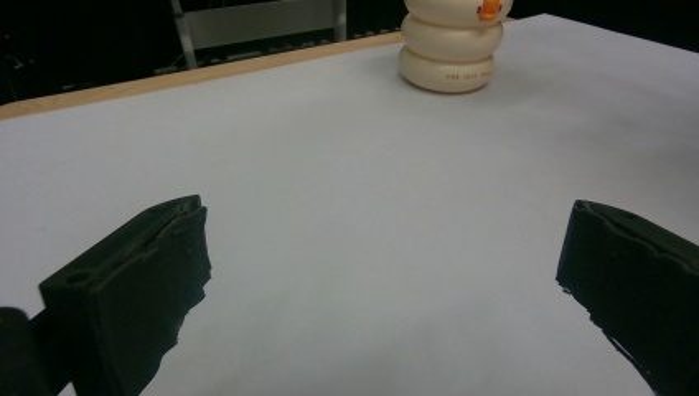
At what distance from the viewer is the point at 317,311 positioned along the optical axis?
18.1cm

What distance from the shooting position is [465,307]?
18.3cm

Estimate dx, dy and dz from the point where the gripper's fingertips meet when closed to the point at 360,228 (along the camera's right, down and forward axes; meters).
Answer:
(-0.003, 0.011, 0.111)

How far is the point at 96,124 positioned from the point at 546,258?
14.72 inches

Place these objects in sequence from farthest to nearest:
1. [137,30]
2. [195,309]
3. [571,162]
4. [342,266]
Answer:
[137,30] → [571,162] → [342,266] → [195,309]

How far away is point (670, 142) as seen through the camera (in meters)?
0.306

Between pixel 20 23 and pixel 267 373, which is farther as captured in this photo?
pixel 20 23

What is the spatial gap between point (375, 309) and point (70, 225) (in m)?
0.197

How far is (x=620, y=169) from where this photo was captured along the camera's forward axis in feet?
0.908

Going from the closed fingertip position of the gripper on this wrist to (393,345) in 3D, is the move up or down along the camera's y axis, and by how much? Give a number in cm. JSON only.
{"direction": "down", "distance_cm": 6.2}

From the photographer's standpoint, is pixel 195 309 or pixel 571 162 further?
pixel 571 162

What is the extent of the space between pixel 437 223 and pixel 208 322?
14.4 centimetres

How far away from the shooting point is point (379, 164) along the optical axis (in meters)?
0.278

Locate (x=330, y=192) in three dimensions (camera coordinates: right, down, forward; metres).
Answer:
(-0.013, -0.004, 0.251)

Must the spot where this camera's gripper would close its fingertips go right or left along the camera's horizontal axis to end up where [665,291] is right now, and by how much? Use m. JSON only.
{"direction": "right", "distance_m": 0.047}

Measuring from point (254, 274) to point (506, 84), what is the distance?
34.1cm

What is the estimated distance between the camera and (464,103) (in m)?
0.357

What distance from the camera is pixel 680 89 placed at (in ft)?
1.271

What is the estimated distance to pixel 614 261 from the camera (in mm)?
74

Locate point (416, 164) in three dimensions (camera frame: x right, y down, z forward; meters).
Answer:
(0.052, -0.026, 0.278)

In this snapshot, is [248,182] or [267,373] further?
[248,182]

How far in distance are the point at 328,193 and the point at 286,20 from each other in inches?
66.07

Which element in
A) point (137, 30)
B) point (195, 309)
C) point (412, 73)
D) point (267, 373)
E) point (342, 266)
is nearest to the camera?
point (267, 373)

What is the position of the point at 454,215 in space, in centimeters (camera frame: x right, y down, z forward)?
(6.8, 1.1, 23.5)

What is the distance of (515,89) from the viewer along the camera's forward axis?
38.2cm

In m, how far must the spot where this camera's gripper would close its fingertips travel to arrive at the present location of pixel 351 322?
0.083

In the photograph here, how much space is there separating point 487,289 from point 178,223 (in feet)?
0.548
